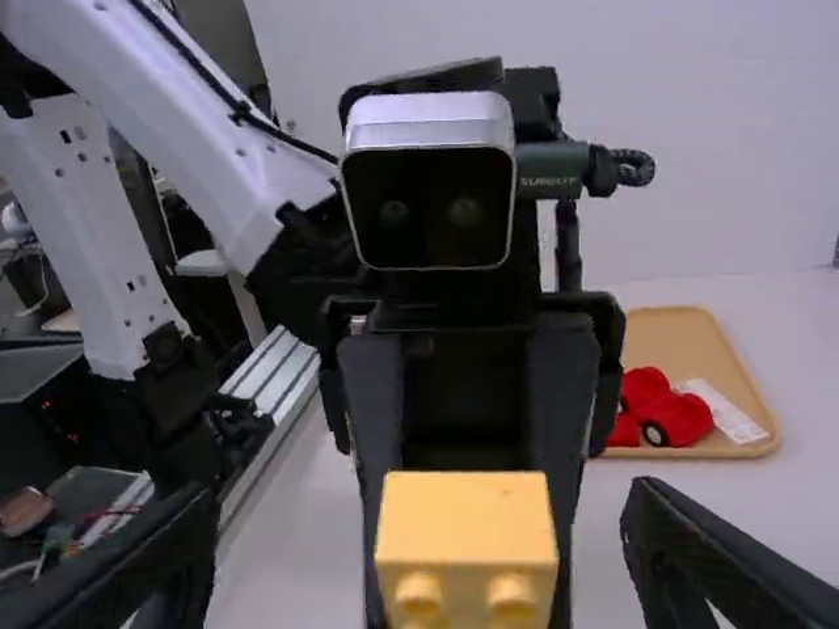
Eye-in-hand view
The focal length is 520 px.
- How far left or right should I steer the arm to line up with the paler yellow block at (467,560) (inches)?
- right by 0.3 inches
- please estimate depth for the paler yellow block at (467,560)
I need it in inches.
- 3.4 inches
